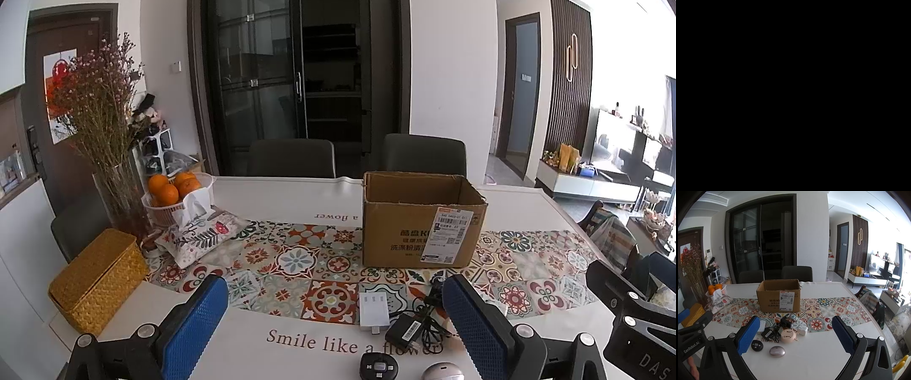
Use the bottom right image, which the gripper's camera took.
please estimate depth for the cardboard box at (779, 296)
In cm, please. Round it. It's roughly 46 centimeters from the lens.
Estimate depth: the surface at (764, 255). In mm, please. About 1824 millimeters from the camera.
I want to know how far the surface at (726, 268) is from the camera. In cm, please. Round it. 160 centimeters or so.
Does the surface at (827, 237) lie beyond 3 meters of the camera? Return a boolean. false
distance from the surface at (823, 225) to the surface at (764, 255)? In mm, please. Estimated: 1388 millimeters.
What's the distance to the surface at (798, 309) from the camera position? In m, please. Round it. About 0.51 meters.
